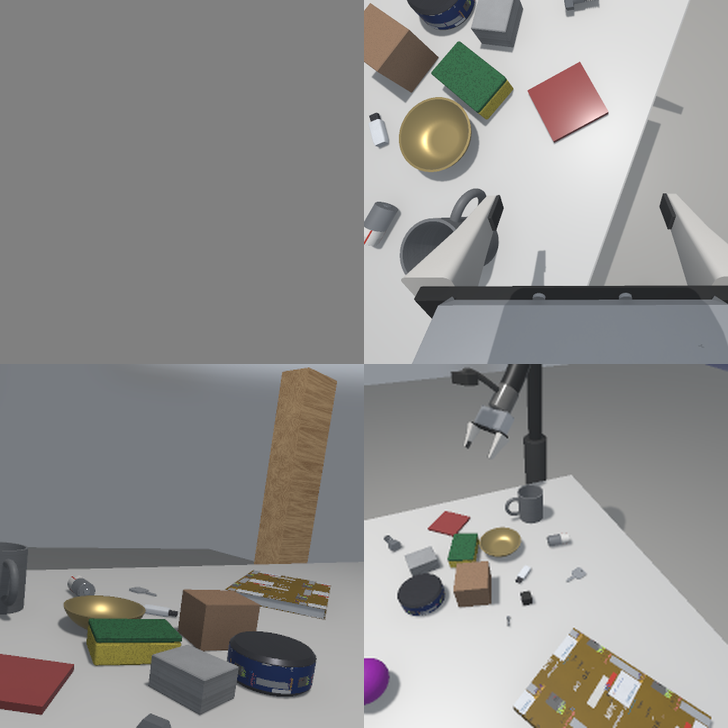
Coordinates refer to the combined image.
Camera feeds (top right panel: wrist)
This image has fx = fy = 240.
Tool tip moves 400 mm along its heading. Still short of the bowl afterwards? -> no
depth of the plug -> 329 mm
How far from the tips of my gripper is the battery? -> 294 mm
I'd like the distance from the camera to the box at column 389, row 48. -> 289 mm
